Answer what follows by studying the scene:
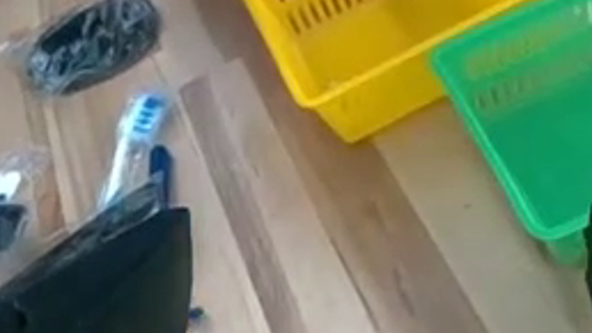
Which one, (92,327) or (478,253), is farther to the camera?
(478,253)

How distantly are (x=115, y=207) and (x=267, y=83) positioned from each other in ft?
0.373

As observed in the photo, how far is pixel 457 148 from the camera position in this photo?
0.380 m

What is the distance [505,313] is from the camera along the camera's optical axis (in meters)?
0.328

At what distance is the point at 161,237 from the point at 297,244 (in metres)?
0.289

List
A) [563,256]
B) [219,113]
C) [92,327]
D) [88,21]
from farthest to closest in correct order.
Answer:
[88,21], [219,113], [563,256], [92,327]

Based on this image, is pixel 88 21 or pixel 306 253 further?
pixel 88 21

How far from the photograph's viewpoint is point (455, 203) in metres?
0.364

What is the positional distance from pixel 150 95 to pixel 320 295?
0.176 metres

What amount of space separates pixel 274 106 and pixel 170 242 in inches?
13.57

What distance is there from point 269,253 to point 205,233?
0.041 meters

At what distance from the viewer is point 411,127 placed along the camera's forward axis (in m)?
0.396

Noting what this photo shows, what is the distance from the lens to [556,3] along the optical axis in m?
0.342

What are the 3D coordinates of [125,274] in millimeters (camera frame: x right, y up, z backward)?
(-18, -11, -82)

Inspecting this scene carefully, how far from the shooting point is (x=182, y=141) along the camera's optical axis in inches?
17.46

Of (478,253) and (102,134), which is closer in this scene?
(478,253)

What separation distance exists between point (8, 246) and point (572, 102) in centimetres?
31.4

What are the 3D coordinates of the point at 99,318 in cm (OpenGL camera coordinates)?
(-1.9, -1.5, -7.4)

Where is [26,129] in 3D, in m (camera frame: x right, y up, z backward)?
(-0.175, 0.025, -0.493)

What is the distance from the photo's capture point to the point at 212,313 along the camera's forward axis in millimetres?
374

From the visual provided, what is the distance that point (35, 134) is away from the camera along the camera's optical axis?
0.487 m

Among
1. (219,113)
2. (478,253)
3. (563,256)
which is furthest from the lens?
(219,113)

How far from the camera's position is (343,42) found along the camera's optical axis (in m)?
0.440
